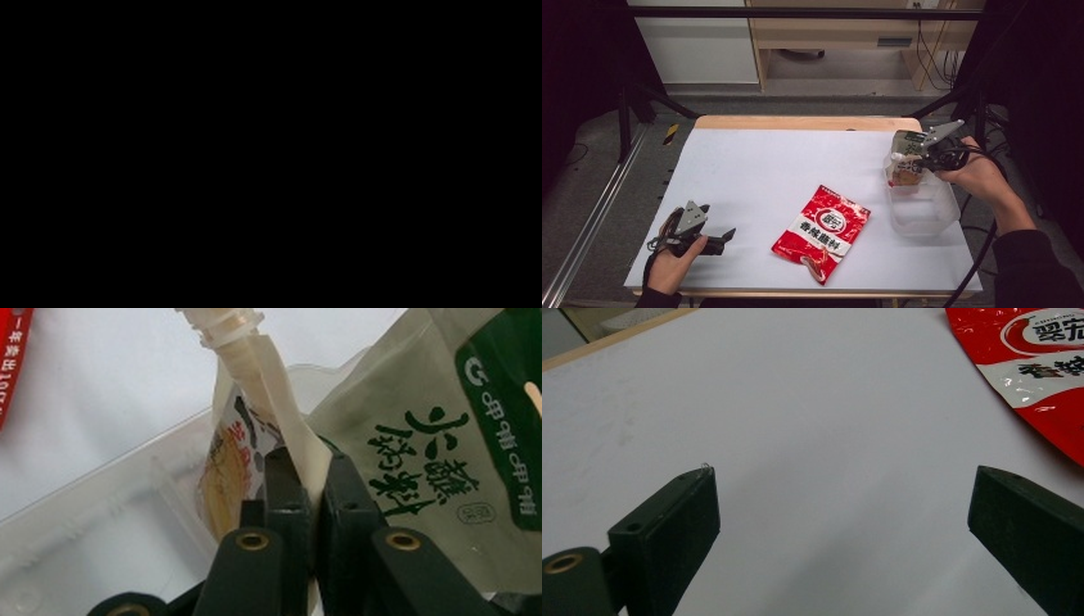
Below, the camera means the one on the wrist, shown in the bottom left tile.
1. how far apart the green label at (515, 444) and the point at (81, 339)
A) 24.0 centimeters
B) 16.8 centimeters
A
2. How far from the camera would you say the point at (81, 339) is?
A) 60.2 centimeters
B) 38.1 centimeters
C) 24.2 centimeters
C
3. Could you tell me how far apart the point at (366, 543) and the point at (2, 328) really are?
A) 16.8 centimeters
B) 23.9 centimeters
B
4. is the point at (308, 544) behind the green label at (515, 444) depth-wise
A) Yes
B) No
B
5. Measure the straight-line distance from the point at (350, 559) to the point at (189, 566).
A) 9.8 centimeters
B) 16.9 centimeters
B
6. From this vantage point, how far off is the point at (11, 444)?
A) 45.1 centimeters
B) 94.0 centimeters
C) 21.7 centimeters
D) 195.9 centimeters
C
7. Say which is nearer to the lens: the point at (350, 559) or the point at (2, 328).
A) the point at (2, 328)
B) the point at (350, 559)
B
